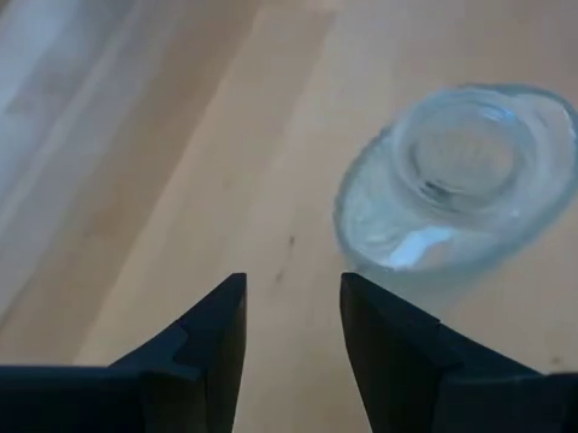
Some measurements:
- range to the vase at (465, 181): 6 inches
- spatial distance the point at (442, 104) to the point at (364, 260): 3 inches
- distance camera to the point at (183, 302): 7 inches
